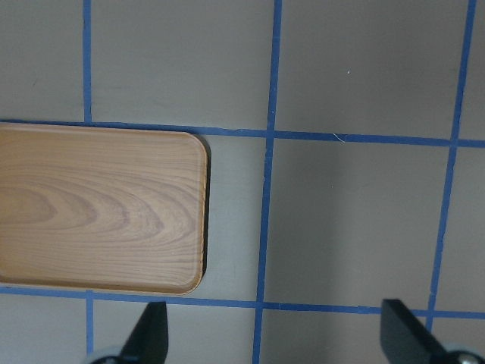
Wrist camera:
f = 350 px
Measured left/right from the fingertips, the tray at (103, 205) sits 21.0 centimetres to the left.
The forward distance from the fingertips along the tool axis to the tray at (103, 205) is 32.6 centimetres.
